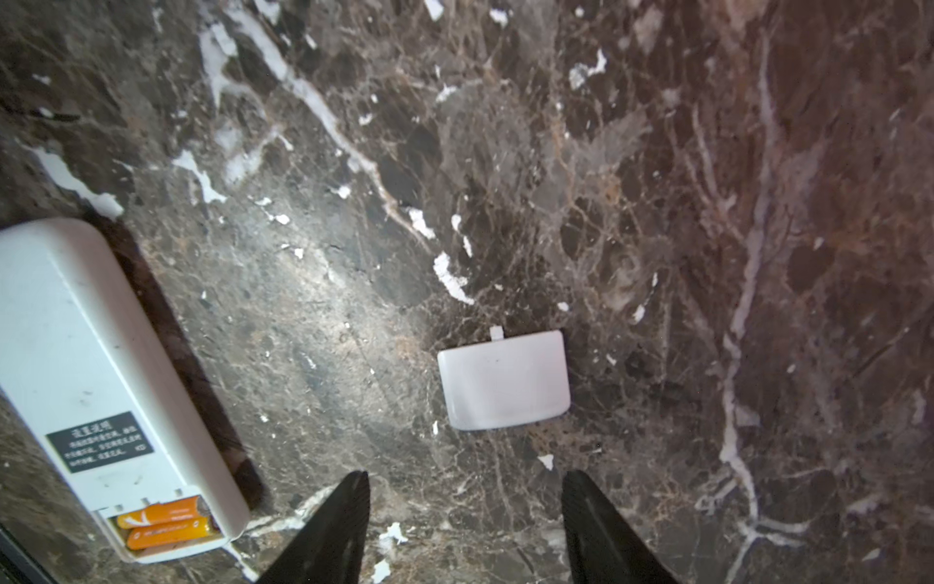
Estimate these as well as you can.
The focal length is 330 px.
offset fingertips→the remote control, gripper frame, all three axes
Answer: left 5in, up 1in and forward 1in
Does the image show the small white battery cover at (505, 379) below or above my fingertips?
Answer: above
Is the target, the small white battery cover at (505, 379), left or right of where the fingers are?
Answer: right
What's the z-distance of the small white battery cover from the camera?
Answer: 5in
